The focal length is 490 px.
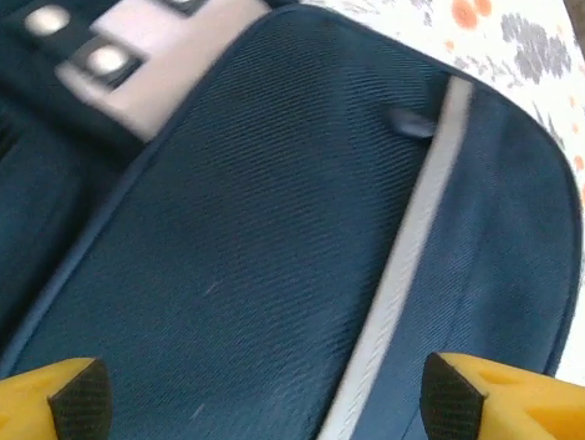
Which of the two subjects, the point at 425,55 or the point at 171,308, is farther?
the point at 425,55

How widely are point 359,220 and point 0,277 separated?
0.405 ft

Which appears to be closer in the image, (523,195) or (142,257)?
(142,257)

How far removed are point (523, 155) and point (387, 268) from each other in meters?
0.084

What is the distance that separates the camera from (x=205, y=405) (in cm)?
14.7

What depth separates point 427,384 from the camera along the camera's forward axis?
0.310 feet

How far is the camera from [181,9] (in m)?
0.234

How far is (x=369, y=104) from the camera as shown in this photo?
0.658ft

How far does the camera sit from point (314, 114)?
19.2 centimetres

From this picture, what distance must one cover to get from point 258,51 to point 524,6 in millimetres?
511

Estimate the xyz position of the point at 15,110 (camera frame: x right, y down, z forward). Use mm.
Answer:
(-113, -44, 187)

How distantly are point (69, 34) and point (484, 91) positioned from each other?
0.189m

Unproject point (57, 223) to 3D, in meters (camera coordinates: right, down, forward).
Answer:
(-0.084, 0.001, 0.167)

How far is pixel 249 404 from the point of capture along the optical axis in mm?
149

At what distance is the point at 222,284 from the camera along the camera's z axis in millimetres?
161

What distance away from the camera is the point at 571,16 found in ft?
2.238

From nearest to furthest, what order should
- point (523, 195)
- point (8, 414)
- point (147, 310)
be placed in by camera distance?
1. point (8, 414)
2. point (147, 310)
3. point (523, 195)

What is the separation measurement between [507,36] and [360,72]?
1.416 ft

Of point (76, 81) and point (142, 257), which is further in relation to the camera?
point (76, 81)

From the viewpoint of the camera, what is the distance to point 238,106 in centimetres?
19.1

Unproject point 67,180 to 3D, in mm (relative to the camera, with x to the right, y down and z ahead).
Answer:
(-84, -15, 175)

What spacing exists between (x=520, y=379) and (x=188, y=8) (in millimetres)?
222

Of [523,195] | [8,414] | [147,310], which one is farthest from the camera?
[523,195]
